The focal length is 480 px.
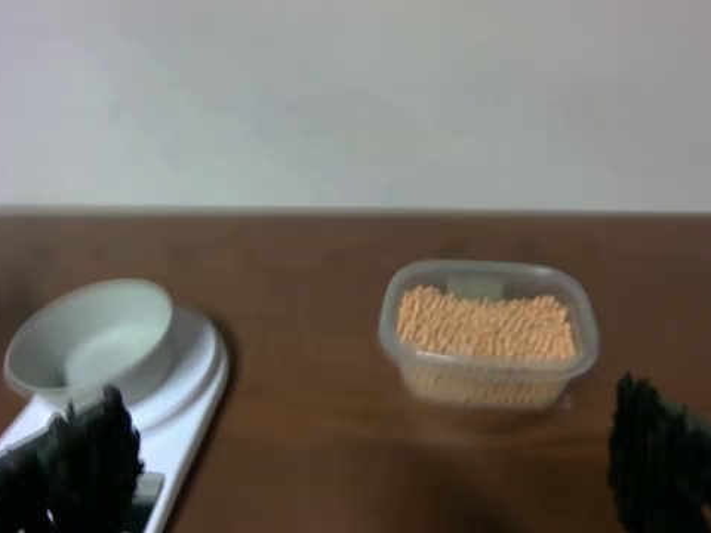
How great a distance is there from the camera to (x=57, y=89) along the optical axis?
1.981 feet

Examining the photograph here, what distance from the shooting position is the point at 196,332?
427mm

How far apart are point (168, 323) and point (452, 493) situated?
24.3 centimetres

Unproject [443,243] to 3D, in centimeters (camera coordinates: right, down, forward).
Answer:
(10.5, -2.7, 57.2)

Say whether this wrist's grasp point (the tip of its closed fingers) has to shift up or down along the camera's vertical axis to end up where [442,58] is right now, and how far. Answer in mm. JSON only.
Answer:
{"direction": "up", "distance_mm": 264}

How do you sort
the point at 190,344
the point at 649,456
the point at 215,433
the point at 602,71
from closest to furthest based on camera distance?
the point at 649,456 → the point at 215,433 → the point at 190,344 → the point at 602,71

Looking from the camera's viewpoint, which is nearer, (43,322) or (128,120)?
(43,322)

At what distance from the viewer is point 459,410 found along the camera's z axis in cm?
38.2

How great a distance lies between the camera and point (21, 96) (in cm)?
61.6

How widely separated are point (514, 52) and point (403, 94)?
0.127 meters

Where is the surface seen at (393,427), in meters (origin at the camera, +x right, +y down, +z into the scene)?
(0.030, 0.126, 0.376)

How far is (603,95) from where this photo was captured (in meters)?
0.526

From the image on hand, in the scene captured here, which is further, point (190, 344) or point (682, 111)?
point (682, 111)

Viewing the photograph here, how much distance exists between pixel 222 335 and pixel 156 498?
0.178 meters

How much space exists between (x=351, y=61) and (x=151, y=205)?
0.351m

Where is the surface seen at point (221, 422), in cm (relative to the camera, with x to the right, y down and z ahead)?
(-10.9, 12.7, 39.3)

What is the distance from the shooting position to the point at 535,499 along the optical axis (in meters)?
0.319

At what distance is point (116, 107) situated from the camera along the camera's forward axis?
60.8 cm

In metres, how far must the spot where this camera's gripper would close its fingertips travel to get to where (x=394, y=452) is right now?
0.284

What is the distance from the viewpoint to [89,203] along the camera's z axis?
69.9 centimetres

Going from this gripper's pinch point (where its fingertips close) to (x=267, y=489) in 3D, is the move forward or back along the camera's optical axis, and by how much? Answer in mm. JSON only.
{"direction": "forward", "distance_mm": 249}

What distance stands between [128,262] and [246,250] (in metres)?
0.150

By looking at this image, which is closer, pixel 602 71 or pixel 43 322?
pixel 43 322

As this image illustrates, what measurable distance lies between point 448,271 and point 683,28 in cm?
36.1

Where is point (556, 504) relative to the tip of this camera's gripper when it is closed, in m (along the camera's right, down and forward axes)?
(0.132, 0.123, 0.220)

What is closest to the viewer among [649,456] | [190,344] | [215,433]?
[649,456]

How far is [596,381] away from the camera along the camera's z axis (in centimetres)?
39.4
